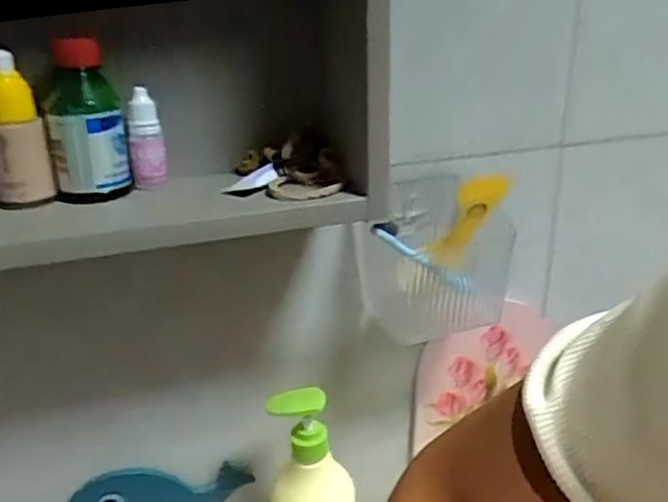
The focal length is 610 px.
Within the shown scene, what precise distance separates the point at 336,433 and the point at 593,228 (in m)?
0.34

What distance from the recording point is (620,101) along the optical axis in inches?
22.71

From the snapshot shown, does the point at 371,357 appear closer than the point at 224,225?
No

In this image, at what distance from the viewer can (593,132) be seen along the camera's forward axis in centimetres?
57.8

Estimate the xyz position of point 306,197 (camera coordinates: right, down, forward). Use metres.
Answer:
(-0.017, -0.033, 0.381)

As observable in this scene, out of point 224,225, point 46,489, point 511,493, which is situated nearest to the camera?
point 511,493

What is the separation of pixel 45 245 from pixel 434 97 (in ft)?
0.99

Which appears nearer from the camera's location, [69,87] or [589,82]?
[69,87]

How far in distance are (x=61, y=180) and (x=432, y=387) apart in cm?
40.0

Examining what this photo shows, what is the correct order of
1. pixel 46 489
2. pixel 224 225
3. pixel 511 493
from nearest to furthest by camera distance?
1. pixel 511 493
2. pixel 224 225
3. pixel 46 489

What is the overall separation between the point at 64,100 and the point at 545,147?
40.9cm

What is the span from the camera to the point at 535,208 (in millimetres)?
582

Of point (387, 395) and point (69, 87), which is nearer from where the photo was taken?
point (69, 87)

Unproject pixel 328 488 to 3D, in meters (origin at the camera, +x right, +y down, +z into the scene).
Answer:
(-0.005, 0.195, 0.500)

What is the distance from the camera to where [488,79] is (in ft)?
1.69

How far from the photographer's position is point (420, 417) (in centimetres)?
62.5

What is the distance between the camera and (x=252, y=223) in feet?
1.20

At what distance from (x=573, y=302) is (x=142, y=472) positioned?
1.494 ft

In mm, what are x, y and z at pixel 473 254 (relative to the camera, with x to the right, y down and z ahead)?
(109, 3, 476)

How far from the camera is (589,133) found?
0.58 meters

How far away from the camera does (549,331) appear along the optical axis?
2.110ft

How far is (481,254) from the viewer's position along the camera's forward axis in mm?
479

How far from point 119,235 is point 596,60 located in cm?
44.6
